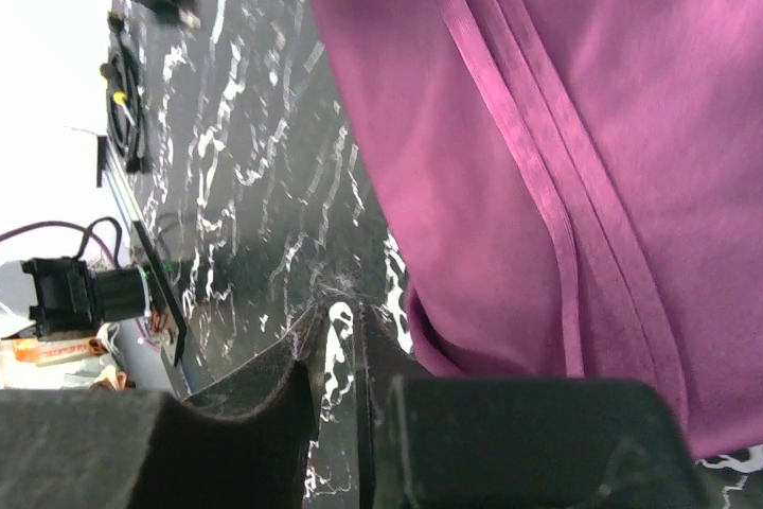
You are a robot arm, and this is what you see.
The purple cloth located at (583, 129): how far in front of the fingers, along the direction the hand points? Use a full sentence.
The forward offset of the purple cloth located at (583, 129) from the gripper's fingertips along the gripper's pointing direction is 3.2 centimeters.

Could you tell me how far to the left or right the purple cloth located at (583, 129) is from the fingers? Use a full sentence.
The left/right displacement of the purple cloth located at (583, 129) relative to the tool tip is 7.4 centimeters to the right.

